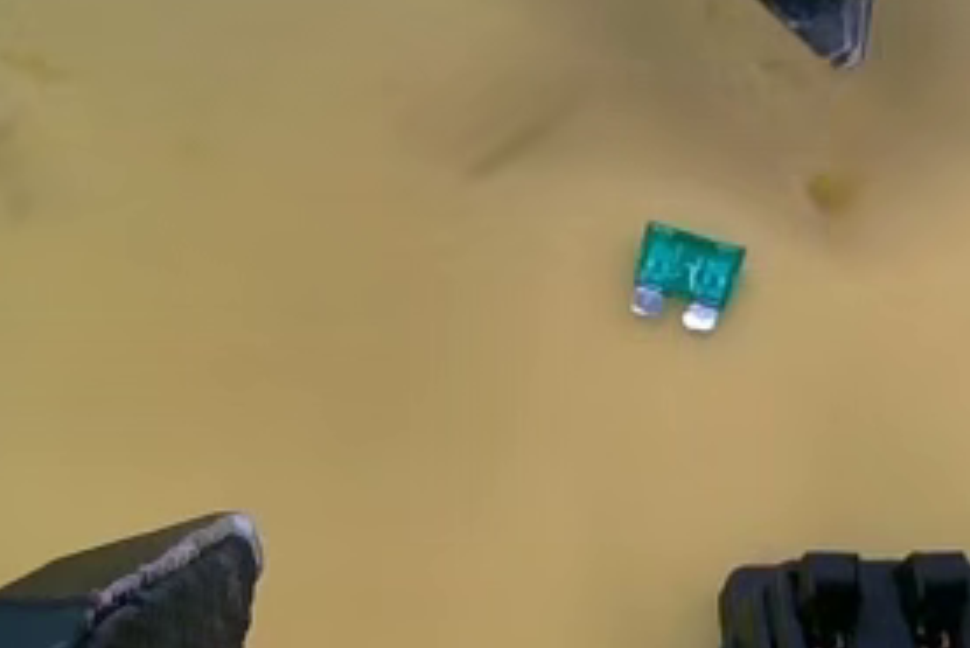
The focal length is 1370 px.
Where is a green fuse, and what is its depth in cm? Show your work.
Position in the image: (688, 267)
Endpoints: (638, 266), (729, 293)
Apparent size = sqrt((729 - 638)^2 + (293 - 266)^2) = 95 px
True size: about 1.7 cm
Depth = focal length * true size / apparent size = 1370 * 1.7 / 95 = 24.5 cm
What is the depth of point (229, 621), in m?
0.098
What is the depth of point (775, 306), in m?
0.250
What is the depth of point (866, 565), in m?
0.199
